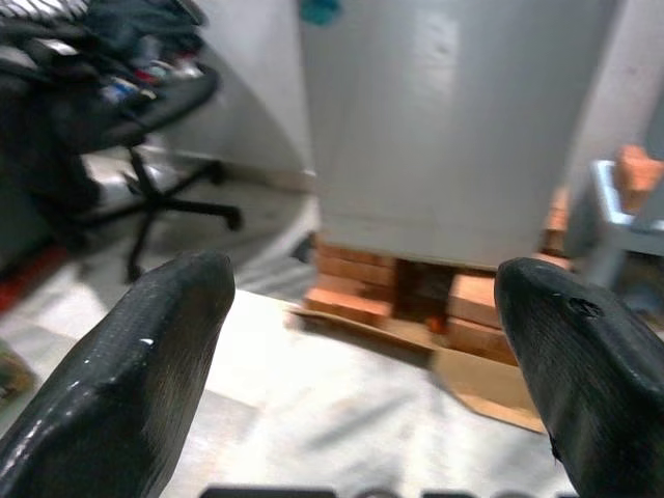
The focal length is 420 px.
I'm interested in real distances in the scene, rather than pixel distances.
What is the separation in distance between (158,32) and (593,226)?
1.076 metres

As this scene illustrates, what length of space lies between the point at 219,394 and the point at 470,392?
0.512 metres

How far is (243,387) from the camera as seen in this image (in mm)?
885

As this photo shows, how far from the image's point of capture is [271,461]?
77.3cm

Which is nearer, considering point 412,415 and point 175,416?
point 175,416

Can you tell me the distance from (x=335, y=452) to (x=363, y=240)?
42.4 cm

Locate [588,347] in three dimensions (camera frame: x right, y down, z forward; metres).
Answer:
(0.040, 0.016, 0.067)

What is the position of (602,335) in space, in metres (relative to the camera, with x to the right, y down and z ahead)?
(0.041, 0.014, 0.065)

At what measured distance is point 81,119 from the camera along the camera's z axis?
2.843 ft

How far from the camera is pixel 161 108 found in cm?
95.6

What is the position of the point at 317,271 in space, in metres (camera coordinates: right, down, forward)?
(-0.045, 0.056, 1.023)

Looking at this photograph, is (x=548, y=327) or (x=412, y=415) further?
(x=412, y=415)

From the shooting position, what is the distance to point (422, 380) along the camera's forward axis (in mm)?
869

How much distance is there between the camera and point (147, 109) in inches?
37.11

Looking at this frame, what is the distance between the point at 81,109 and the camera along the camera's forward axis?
86.7 centimetres

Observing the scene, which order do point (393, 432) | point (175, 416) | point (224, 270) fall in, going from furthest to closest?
point (393, 432) > point (224, 270) > point (175, 416)

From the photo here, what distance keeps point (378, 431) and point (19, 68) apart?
987mm

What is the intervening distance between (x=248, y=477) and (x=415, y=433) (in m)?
0.318

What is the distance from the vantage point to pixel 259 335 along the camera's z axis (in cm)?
97.9

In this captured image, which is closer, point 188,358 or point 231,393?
point 188,358

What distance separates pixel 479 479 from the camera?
734 millimetres

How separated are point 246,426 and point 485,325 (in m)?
0.512

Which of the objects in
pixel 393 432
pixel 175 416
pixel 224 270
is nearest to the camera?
pixel 175 416
